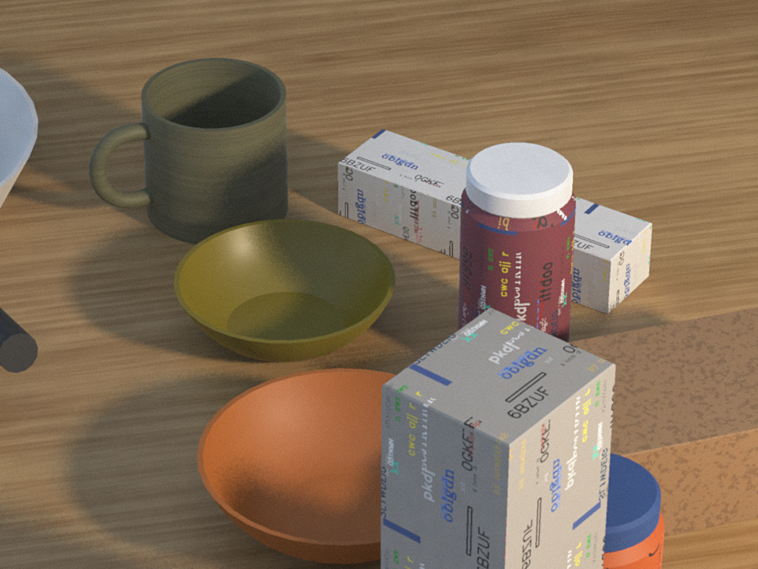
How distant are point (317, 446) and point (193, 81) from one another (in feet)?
0.989

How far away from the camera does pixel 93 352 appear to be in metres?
1.586

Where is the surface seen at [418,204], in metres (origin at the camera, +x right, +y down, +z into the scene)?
(0.023, -0.046, 1.662)

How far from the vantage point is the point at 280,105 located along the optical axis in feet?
5.432

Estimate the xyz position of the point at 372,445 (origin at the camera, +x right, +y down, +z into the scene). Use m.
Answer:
(-0.003, 0.085, 1.499)

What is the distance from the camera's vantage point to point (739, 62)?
6.096 ft

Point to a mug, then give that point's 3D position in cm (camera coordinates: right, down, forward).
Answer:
[205,162], at (-10.0, -7.0, 164.3)

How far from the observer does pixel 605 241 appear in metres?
1.613

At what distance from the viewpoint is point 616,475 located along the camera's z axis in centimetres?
131.9

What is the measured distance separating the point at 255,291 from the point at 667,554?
0.313 metres

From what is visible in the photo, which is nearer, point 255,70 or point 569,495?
point 569,495

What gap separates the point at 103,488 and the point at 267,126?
26.8cm

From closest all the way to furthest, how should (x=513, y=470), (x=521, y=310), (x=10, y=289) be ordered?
(x=513, y=470) → (x=521, y=310) → (x=10, y=289)

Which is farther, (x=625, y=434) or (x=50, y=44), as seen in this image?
(x=50, y=44)

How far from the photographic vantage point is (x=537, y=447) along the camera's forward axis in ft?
3.859

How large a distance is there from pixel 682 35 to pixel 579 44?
7.0 centimetres

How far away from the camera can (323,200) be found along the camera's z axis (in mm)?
1717

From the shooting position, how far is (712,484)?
144.4cm
